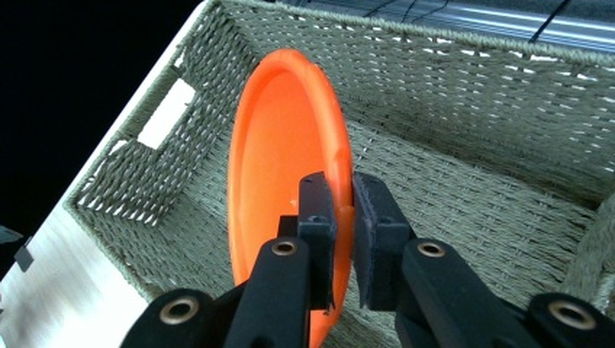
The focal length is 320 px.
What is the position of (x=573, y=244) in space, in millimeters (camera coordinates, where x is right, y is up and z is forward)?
(199, -53, 234)

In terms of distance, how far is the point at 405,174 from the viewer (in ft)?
0.979

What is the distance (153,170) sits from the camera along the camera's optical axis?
351 mm

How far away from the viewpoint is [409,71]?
255mm

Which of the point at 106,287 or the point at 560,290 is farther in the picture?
the point at 106,287

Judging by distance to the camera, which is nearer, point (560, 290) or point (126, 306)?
point (560, 290)

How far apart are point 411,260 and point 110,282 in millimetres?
448

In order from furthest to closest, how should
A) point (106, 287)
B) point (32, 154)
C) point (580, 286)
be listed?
1. point (32, 154)
2. point (106, 287)
3. point (580, 286)

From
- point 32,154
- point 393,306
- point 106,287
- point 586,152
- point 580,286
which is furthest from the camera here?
point 32,154

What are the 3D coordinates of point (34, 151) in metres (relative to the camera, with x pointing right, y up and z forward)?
(-0.491, 0.040, 0.563)

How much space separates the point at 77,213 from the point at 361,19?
0.986ft

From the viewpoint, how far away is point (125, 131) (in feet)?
1.023

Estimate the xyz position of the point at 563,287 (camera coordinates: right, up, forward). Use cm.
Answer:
(18.1, -8.1, 22.1)

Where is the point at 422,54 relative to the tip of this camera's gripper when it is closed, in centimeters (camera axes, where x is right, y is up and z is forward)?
(7.6, 9.4, 11.7)

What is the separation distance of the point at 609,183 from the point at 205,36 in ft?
1.235

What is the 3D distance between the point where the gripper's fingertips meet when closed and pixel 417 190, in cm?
20.0

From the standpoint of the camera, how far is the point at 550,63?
0.589 ft

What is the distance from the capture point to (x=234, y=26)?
354 millimetres

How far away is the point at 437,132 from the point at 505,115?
6.7 cm

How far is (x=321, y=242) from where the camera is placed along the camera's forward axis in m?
0.075

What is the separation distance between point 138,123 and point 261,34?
0.521 ft

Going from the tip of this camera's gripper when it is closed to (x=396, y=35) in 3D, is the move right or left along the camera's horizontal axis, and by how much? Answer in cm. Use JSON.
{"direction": "right", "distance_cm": 5.6}

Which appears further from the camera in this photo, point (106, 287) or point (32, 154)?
point (32, 154)

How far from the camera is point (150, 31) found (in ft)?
2.077

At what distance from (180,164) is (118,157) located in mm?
73

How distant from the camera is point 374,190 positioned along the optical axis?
9.0 cm

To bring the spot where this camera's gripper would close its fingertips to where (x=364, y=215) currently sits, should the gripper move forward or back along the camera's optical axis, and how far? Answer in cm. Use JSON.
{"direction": "back", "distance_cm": 3.3}
